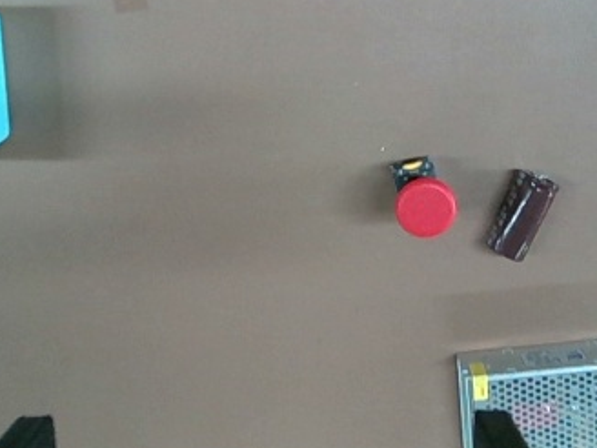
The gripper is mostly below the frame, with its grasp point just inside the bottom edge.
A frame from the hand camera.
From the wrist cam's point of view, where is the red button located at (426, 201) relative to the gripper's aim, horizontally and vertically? right 7.9cm / up 1.5cm
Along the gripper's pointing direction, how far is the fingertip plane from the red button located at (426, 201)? 27.1cm
